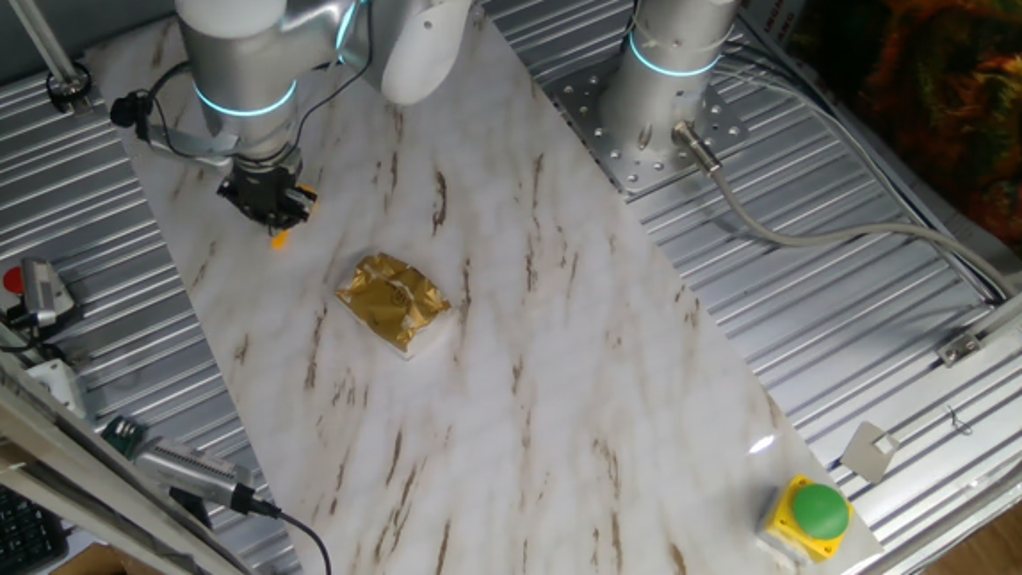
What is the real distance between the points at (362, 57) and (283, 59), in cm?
7.3
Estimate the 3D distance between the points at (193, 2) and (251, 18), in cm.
4.9
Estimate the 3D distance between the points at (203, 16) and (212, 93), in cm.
10.9
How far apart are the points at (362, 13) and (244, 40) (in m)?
0.112
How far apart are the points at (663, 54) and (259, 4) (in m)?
0.568
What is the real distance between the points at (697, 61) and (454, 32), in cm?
42.9
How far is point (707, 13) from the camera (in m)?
0.990
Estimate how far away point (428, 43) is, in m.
0.754
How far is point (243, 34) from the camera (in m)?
0.714
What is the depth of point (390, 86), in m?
0.778
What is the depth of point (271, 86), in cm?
79.2
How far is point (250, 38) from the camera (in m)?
0.721
